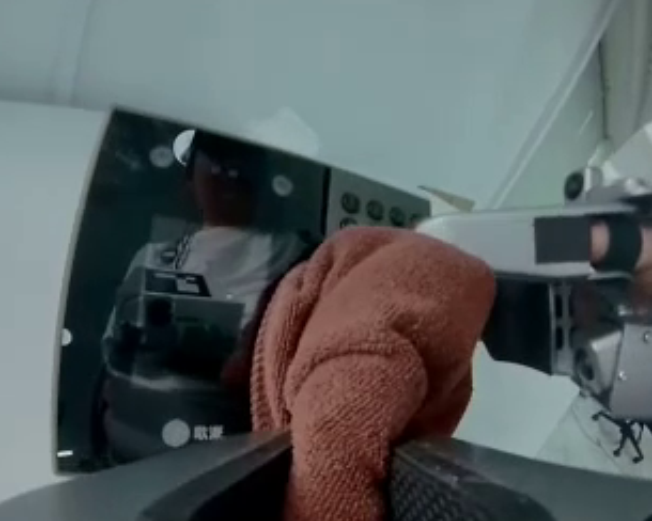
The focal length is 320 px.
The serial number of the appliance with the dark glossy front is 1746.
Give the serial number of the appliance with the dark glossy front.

1746

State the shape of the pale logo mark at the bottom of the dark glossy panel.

round

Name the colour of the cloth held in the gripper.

reddish brown

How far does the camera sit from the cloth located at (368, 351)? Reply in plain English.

The distance between the lens and the cloth located at (368, 351) is 86 mm.

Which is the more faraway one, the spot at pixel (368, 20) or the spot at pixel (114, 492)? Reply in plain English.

Looking at the spot at pixel (368, 20) and the spot at pixel (114, 492), the one further back is the spot at pixel (368, 20).

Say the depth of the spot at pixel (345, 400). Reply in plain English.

The spot at pixel (345, 400) has a depth from the camera of 79 mm.

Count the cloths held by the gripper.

one

